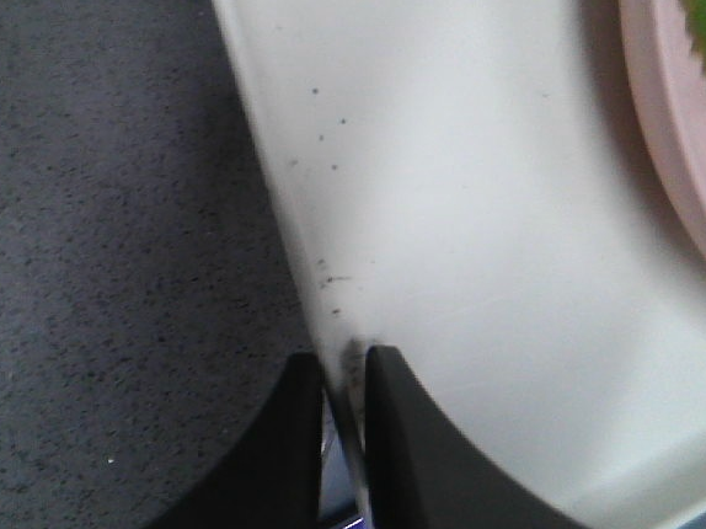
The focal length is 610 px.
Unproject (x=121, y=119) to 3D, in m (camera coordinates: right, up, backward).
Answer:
(-0.121, 0.075, -0.312)

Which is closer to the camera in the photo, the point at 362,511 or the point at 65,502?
the point at 362,511

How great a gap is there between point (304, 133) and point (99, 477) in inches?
9.27

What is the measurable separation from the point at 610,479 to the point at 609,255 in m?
0.057

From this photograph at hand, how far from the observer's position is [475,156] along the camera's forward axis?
13.9cm

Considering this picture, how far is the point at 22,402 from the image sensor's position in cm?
28.4

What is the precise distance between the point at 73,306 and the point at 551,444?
0.235m

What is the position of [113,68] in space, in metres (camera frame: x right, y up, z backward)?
(-0.126, 0.103, -0.314)

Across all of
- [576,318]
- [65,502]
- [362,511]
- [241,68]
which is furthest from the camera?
[65,502]

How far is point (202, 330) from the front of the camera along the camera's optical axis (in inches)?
12.24

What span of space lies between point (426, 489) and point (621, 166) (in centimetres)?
11.0

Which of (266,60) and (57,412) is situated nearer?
(266,60)

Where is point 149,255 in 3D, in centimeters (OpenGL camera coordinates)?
(-10.4, 0.5, -30.8)

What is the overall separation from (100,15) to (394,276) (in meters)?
0.265

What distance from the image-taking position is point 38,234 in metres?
0.296

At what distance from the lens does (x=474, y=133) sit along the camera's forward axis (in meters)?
0.139

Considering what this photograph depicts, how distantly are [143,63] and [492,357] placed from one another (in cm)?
26.0

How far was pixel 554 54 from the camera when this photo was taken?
0.144 m

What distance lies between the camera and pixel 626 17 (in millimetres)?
142

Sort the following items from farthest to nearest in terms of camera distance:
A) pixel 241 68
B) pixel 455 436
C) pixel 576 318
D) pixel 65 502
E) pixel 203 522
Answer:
pixel 65 502 > pixel 576 318 > pixel 241 68 > pixel 455 436 > pixel 203 522

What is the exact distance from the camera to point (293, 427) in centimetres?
8.6

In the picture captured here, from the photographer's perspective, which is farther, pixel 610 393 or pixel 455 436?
pixel 610 393

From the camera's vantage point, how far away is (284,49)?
125 millimetres
